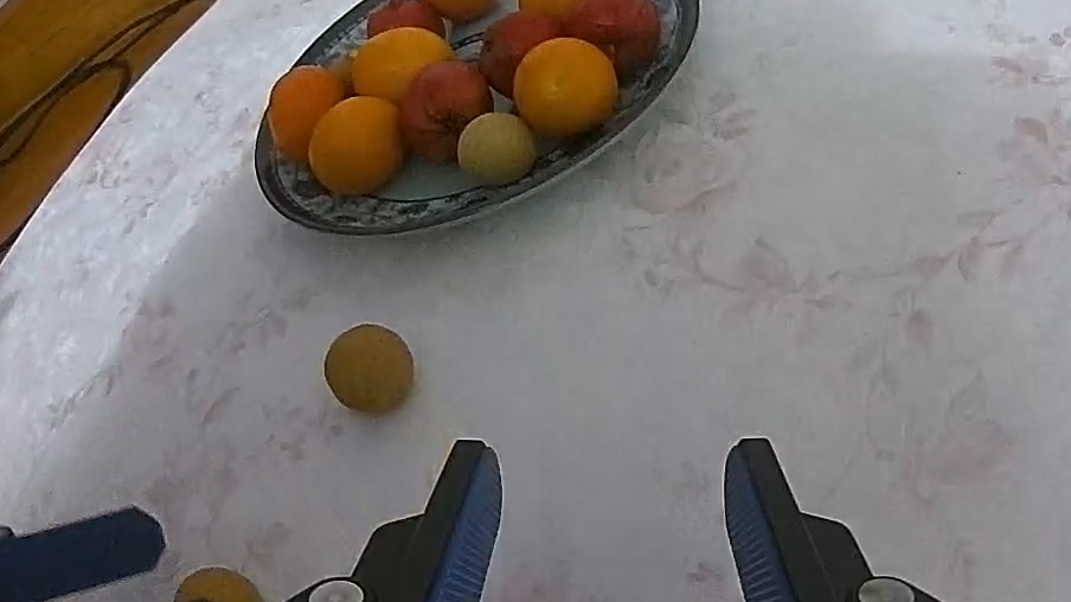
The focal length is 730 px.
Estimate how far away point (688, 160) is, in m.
0.220
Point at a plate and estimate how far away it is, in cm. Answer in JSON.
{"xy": [427, 196], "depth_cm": 23.0}
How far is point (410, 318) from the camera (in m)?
0.210
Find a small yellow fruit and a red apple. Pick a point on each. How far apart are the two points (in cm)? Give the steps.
Small yellow fruit: at (367, 362), depth ≈ 18.3 cm
Red apple: at (447, 94), depth ≈ 22.0 cm
Gap across the image ≈ 8.0 cm
Depth gap = 22.0 − 18.3 = 3.7 cm
Distance = √(gap across the image² + depth gap²) = √(8.0² + 3.7²) = 8.8 cm
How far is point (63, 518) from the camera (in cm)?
19.3
